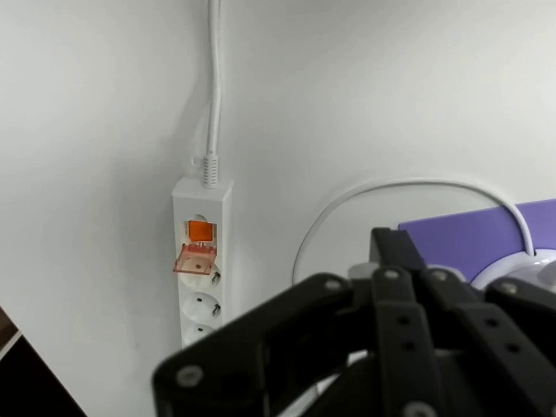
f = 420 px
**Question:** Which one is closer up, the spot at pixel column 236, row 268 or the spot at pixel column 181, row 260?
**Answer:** spot at pixel column 181, row 260

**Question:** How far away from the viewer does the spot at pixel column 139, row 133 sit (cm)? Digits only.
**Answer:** 39.3

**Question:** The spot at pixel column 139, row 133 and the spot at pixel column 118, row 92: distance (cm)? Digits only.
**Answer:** 3.7

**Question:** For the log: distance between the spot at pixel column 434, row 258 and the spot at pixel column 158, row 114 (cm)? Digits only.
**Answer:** 29.5

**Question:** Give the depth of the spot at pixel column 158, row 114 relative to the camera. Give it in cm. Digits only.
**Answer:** 38.3

